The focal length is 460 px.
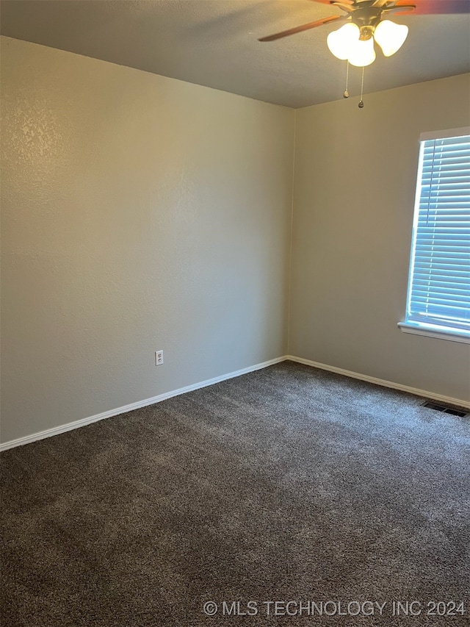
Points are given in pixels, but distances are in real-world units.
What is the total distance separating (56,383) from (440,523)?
2.41 meters

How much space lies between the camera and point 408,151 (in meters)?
3.68

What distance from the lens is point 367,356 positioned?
4.18m

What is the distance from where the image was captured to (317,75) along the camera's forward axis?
3.29m

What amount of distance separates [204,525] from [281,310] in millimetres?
2736

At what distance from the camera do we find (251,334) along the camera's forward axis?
439cm

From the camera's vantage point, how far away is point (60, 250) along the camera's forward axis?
2986mm

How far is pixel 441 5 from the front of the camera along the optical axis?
211 cm

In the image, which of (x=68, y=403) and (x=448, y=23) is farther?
(x=68, y=403)

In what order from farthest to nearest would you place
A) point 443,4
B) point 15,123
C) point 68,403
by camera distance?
point 68,403, point 15,123, point 443,4

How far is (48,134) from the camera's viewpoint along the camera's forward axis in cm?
284

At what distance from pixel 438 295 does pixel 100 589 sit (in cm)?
310

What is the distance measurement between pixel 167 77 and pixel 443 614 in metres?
3.50

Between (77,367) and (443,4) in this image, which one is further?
(77,367)

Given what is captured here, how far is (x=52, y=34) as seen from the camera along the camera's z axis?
2.57 m

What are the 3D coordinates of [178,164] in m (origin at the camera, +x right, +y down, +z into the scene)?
(-0.43, -1.13, 3.54)

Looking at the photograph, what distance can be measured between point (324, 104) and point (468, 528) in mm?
3499

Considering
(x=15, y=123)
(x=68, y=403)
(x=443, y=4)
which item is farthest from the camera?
(x=68, y=403)

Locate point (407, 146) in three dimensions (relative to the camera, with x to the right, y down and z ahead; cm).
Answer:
(137, -132, 368)

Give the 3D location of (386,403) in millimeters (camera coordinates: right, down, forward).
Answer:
(1207, 713, 3699)

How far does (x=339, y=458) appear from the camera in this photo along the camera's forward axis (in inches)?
112

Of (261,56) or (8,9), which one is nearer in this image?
(8,9)

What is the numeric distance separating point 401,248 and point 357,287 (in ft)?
1.73
